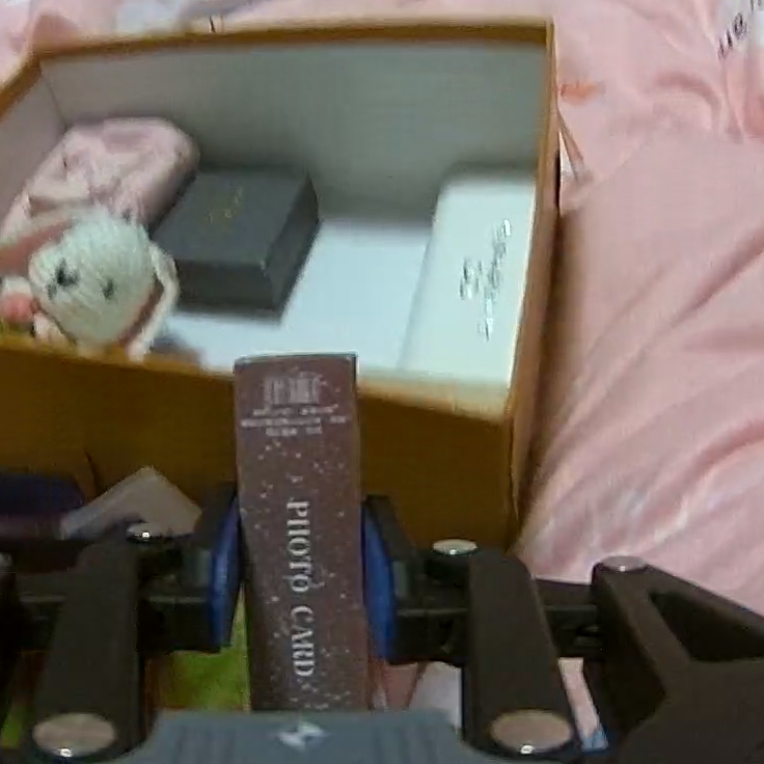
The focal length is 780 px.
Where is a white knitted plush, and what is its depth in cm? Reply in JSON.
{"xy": [101, 279], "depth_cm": 33.1}
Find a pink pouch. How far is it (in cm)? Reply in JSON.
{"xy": [130, 167], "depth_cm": 41.2}
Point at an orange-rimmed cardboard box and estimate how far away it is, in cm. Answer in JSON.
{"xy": [378, 111], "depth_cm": 38.7}
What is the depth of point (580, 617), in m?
0.088
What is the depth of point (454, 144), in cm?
38.9
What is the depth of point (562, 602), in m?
0.090
